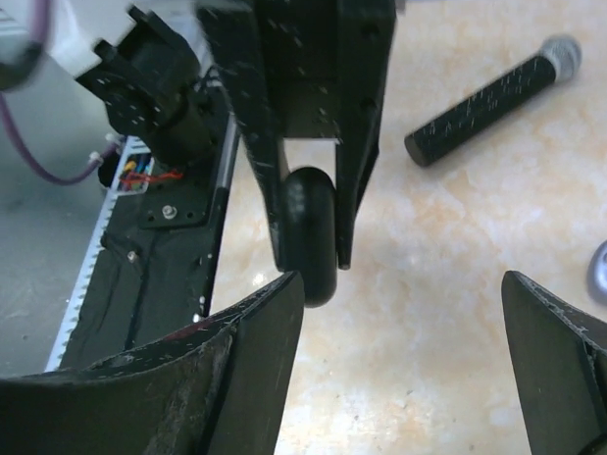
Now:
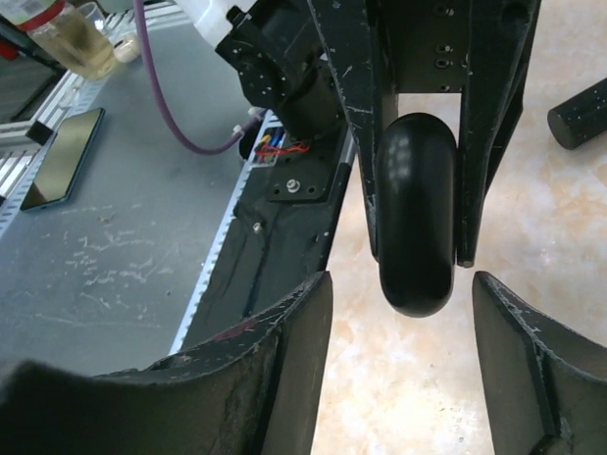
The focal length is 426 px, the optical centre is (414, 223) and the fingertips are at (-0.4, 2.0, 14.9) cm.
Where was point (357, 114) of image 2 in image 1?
[262, 167]
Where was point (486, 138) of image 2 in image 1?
[354, 183]
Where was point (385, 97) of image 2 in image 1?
[280, 149]
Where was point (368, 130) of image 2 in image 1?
[270, 179]
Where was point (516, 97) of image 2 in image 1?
[373, 148]
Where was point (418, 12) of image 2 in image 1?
[300, 88]
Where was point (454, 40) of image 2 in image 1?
[327, 108]
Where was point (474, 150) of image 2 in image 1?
[346, 191]
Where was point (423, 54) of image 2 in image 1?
[304, 114]
